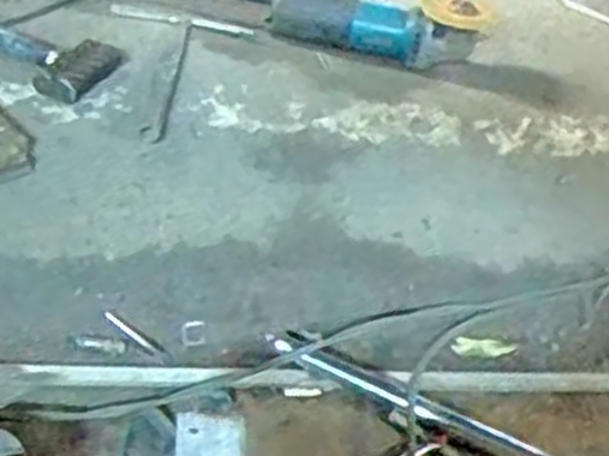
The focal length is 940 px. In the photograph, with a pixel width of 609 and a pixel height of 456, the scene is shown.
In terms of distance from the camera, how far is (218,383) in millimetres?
771

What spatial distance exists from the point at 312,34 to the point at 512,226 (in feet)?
1.152

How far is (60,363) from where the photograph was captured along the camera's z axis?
0.766m

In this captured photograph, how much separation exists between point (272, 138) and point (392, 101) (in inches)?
6.35

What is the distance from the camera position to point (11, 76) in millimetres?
990

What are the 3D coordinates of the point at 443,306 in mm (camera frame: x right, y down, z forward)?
(124, 70, 852)

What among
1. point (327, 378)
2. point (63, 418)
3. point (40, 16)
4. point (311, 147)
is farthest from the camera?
point (40, 16)

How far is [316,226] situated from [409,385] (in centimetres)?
17.7

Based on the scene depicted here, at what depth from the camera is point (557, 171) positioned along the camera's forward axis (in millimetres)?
1011

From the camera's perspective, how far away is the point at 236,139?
971 millimetres

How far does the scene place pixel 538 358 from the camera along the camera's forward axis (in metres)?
0.856

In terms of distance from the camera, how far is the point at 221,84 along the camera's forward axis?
1040 millimetres

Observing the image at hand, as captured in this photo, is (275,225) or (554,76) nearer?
(275,225)

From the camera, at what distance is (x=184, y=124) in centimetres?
97.7

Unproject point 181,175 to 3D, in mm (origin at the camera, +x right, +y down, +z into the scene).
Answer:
(-120, -51, 918)

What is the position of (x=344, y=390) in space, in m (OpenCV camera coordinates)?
(0.033, 0.135, 0.790)

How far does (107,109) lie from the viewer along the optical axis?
97.1 centimetres

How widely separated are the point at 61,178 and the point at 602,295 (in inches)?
20.19

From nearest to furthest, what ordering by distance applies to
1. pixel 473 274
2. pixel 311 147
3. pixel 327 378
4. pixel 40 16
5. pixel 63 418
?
1. pixel 63 418
2. pixel 327 378
3. pixel 473 274
4. pixel 311 147
5. pixel 40 16

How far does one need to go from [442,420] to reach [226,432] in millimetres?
272

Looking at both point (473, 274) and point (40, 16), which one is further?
point (40, 16)

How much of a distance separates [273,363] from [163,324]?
0.101 m

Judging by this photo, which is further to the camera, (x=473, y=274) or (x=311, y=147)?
(x=311, y=147)
